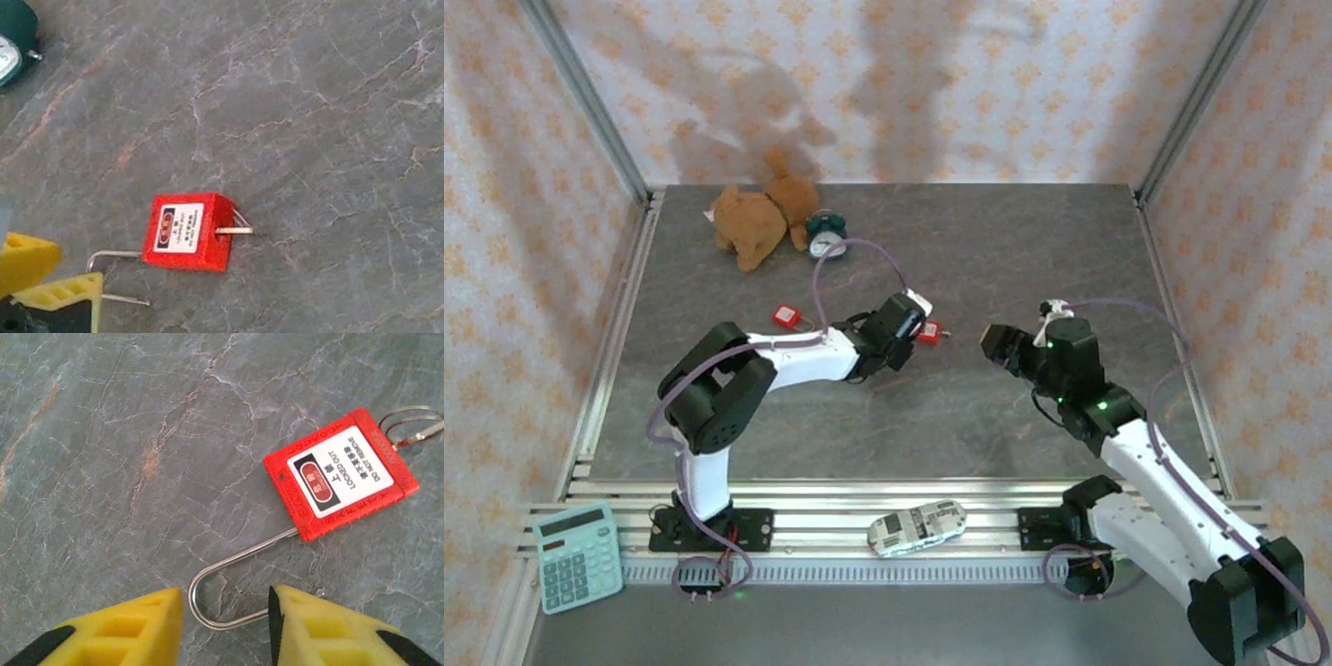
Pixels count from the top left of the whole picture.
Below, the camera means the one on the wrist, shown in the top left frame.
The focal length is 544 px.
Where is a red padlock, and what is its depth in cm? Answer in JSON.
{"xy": [186, 233], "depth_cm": 28.5}
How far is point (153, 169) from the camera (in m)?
0.347
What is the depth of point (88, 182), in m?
0.382
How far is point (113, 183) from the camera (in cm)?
36.6
